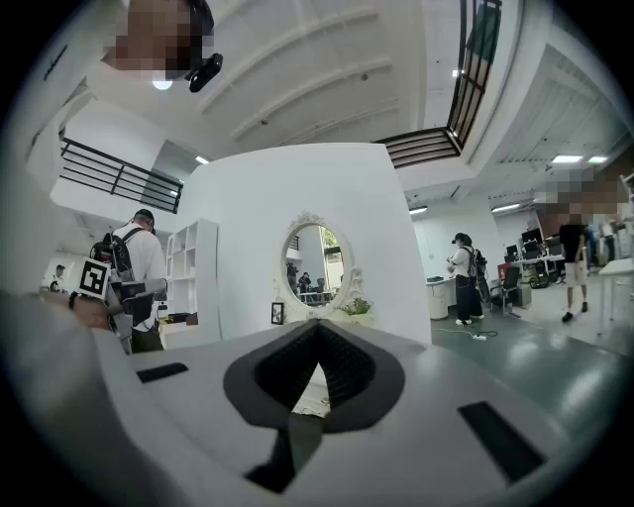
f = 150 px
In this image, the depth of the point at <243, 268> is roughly 51.6 in.
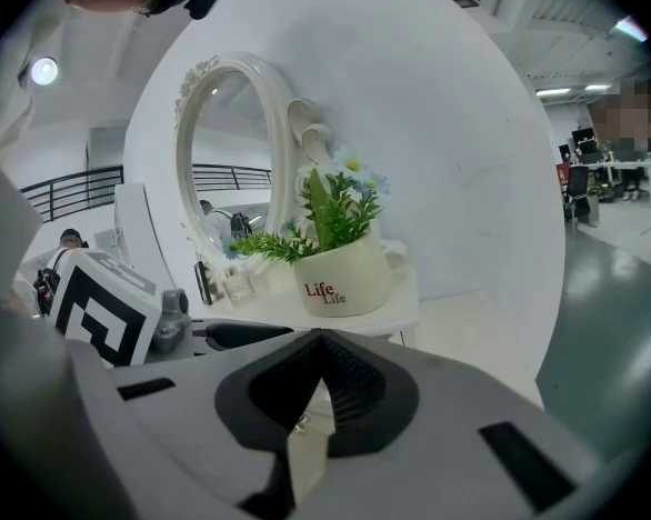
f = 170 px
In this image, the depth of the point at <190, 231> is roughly 19.6 in.
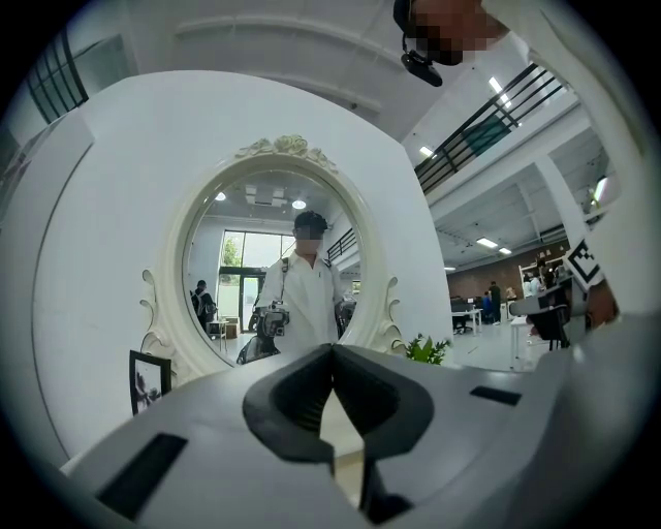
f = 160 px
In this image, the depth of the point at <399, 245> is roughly 20.4 in.
